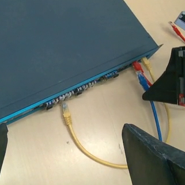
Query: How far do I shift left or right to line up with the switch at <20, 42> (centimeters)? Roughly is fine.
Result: 9 to the left
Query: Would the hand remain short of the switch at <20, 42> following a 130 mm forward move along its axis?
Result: Yes
